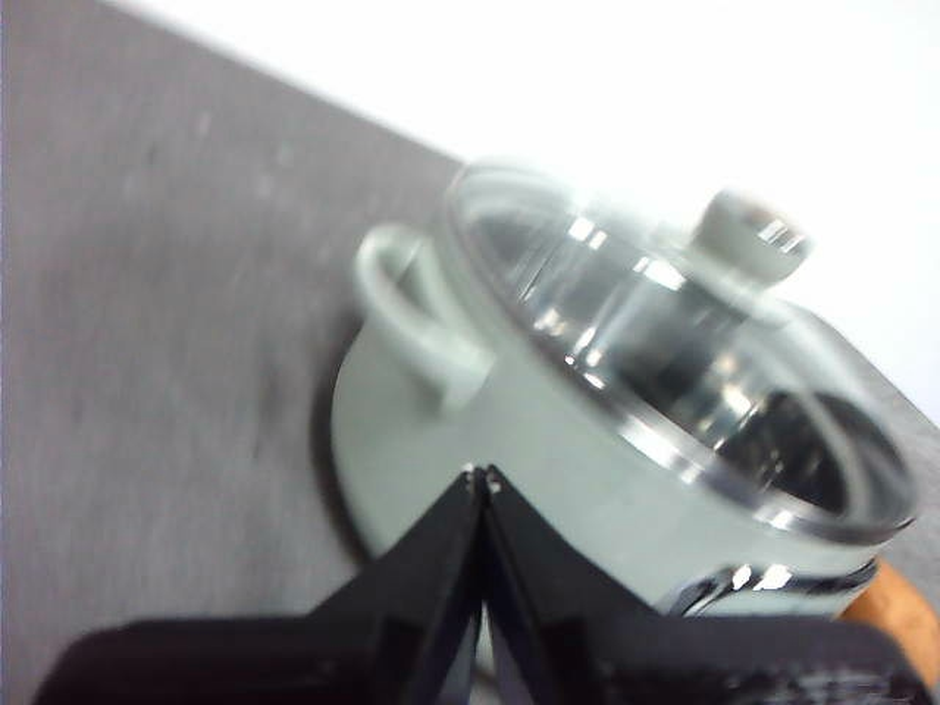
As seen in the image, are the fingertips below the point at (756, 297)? yes
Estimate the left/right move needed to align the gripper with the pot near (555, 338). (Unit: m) 0.025 m to the right
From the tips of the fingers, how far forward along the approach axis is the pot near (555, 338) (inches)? 3.6 in
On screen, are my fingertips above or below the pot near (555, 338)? below
